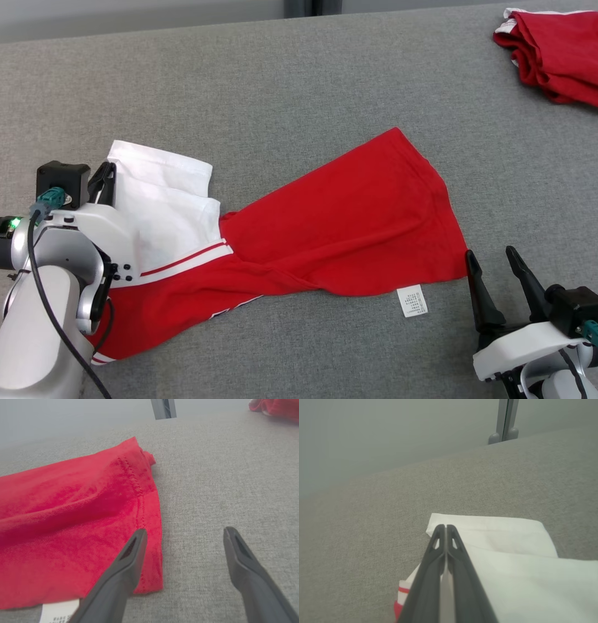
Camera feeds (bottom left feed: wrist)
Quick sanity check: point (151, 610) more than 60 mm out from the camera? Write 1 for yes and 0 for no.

1

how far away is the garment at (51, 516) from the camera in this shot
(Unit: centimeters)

14.5 cm.

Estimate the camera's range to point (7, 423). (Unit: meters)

0.735 m.

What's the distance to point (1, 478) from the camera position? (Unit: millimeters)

215 mm.

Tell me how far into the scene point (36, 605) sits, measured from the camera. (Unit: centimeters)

13.0 cm.

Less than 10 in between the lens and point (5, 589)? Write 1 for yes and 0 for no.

1

